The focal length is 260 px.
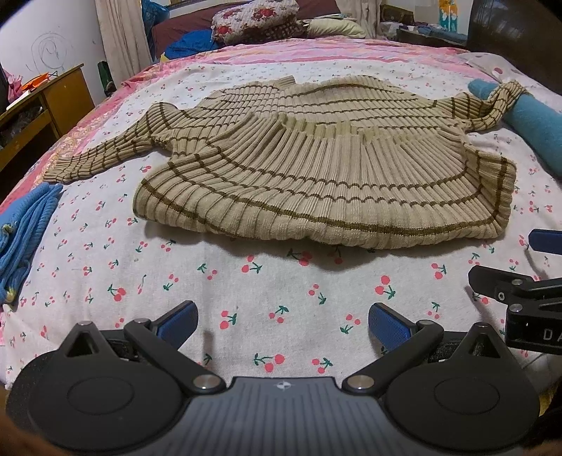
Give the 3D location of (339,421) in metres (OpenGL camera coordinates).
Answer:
(0.012, -0.039, -0.047)

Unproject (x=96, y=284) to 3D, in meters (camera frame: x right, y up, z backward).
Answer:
(-0.167, -0.036, -0.189)

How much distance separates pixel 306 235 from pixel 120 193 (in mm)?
222

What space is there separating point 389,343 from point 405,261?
8.2cm

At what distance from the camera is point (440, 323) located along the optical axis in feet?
0.472

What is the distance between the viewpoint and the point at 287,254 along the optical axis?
0.621ft

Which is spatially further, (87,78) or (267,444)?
(87,78)

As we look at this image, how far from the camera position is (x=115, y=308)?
0.175m

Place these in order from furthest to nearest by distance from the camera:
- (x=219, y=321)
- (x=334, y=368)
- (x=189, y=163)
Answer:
(x=189, y=163) → (x=219, y=321) → (x=334, y=368)

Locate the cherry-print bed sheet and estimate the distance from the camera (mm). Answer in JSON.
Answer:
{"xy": [245, 287], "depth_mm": 179}

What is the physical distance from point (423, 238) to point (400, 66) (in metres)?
0.660

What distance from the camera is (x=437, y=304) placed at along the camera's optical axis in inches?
5.99

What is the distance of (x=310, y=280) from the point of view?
17.8cm

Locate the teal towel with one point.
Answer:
(530, 119)

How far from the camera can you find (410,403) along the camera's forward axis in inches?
1.88

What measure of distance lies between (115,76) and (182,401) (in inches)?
98.73

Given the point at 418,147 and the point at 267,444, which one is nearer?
the point at 267,444

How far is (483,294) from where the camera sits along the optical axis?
0.126m

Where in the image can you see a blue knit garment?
(25,224)

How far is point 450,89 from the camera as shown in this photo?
1.399ft
